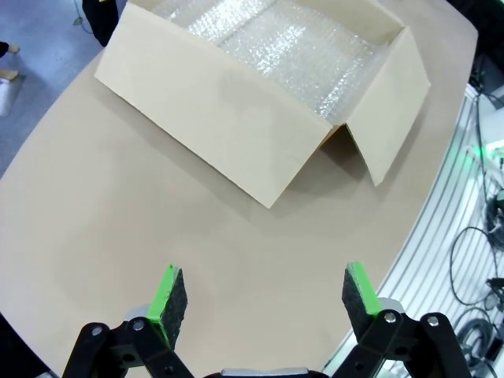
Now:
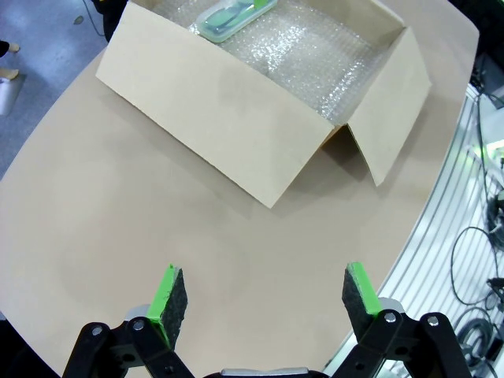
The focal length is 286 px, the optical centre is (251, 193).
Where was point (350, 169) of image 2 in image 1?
[348, 169]
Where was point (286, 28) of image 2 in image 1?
[284, 29]
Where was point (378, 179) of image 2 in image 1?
[377, 179]
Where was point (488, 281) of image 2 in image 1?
[488, 281]
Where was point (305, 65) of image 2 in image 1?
[304, 66]
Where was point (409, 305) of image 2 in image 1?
[408, 305]
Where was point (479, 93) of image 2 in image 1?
[479, 93]
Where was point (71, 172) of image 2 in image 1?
[70, 172]
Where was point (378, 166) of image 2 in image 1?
[377, 166]
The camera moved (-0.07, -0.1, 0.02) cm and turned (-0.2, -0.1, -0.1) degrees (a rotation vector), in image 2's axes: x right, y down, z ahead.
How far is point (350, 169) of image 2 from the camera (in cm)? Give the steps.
Match in image 1: (348, 169)
Lens distortion: small
With the camera's turn undone = (348, 169) rotated by (0.2, 0.1, 0.1) degrees = (349, 168)
Parallax in x = 349 − 350 = -1 px, too small to triangulate
Estimated depth ≈ 41.2 cm
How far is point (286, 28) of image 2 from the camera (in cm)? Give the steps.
Match in image 1: (284, 29)
Lens distortion: too large to triangulate
Estimated depth ≈ 43.6 cm
